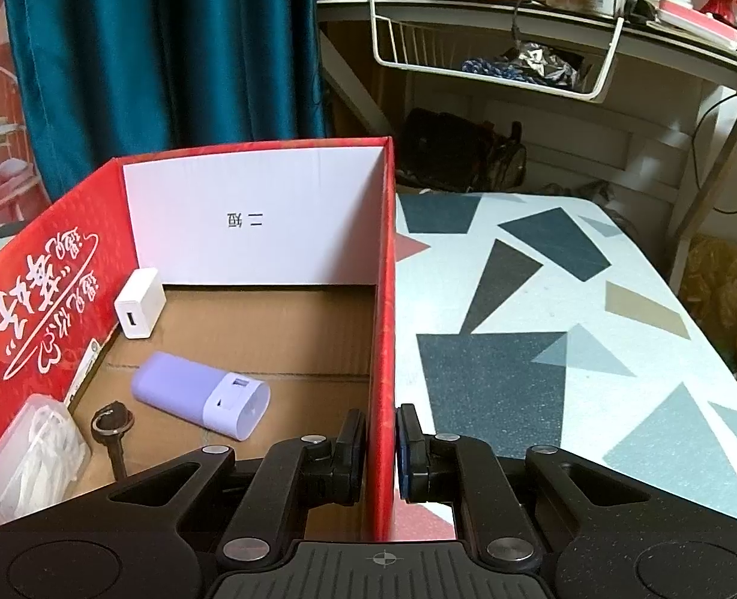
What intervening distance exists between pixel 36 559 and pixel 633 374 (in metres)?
0.35

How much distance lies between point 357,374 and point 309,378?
3.1 centimetres

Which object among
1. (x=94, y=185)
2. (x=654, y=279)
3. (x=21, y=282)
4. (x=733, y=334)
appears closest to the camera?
(x=21, y=282)

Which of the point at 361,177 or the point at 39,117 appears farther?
the point at 39,117

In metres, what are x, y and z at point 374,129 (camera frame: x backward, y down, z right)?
(-0.972, -0.387, 0.012)

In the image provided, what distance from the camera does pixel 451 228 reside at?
0.47 metres

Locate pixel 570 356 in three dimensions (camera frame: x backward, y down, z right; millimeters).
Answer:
(-307, 41, 149)

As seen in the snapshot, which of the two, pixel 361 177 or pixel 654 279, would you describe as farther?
pixel 654 279

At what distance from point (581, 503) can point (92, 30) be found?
24.05 inches

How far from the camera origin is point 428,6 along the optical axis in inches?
21.07

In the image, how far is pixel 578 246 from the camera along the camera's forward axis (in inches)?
17.17

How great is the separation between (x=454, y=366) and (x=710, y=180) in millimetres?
624

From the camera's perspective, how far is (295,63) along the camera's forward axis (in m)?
0.62

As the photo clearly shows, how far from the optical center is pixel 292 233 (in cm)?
33.7

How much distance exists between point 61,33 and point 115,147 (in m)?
0.18

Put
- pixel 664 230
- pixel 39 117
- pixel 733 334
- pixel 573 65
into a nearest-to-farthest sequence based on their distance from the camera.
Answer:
pixel 39 117, pixel 573 65, pixel 733 334, pixel 664 230

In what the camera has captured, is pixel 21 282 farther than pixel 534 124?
No

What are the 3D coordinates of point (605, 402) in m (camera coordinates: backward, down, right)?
(-0.269, 0.069, 0.160)

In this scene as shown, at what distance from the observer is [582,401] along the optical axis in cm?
27.1

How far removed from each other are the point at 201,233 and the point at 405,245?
195 millimetres

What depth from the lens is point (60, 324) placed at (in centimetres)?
24.8

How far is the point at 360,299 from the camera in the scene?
1.138ft

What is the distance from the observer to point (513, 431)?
257 mm
